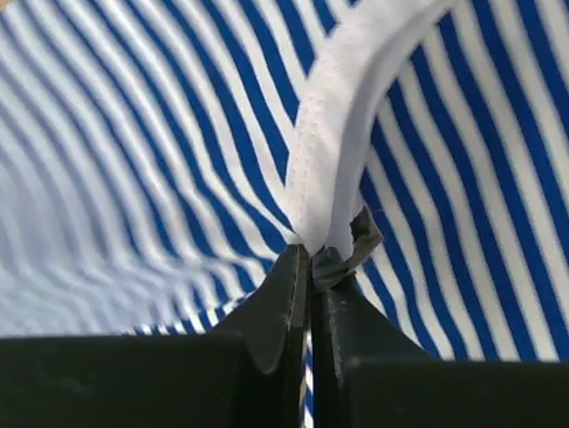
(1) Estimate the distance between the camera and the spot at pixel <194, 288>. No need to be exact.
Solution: 20 cm
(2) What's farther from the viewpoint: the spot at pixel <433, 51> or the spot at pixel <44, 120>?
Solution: the spot at pixel <44, 120>
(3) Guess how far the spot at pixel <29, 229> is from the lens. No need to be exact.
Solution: 24 cm
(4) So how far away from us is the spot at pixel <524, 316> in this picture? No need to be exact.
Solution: 15 cm
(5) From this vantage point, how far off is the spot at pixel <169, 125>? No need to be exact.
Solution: 18 cm
